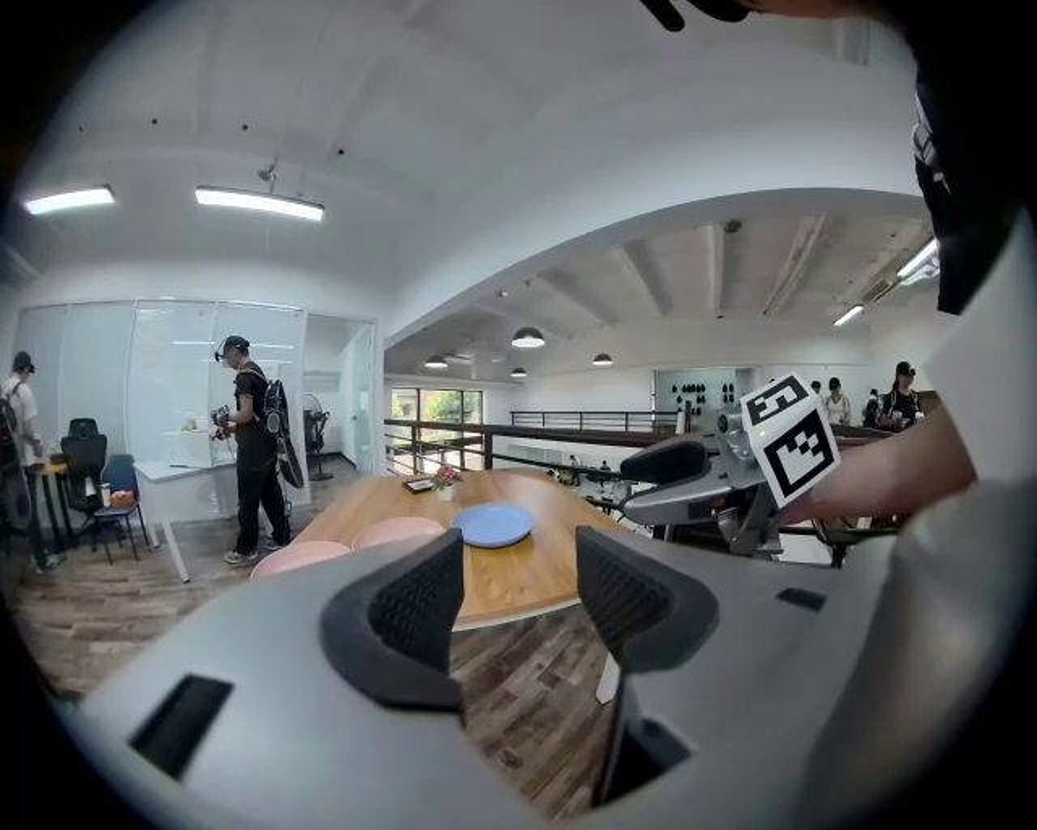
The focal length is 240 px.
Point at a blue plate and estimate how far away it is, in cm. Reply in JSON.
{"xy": [493, 524], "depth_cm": 71.5}
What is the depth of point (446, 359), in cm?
558.4
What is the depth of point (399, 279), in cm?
286.2
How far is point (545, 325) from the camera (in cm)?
581.7
